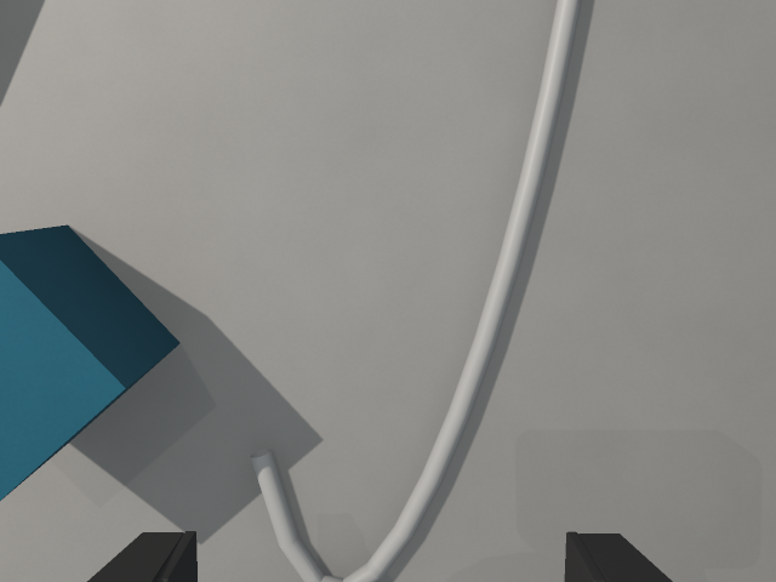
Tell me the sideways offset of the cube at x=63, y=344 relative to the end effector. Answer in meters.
left 0.073m
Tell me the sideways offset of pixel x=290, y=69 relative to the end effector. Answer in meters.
left 0.026m
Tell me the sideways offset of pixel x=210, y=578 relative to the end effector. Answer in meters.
left 0.054m
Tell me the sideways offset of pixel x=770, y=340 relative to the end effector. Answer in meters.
right 0.118m
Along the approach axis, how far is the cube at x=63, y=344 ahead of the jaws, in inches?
1.6in
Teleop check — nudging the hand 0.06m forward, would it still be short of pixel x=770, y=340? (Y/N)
Y
